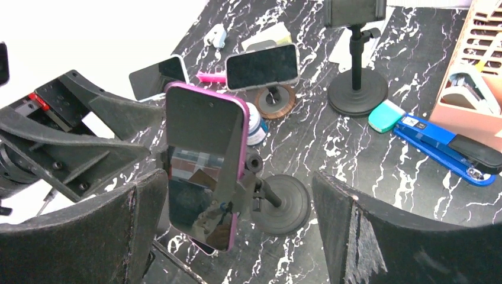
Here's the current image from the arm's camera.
The left-right offset of the purple-edged phone located at <206, 115> with respect to the end effector is 0.9in left.
The depth of the purple-edged phone located at <206, 115> is 7.3in.
Relative to the end effector, the blue-and-white tin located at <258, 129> falls on the right.
The Euclidean distance from the gripper fingertips to the blue stapler located at <473, 160> is 14.6in.
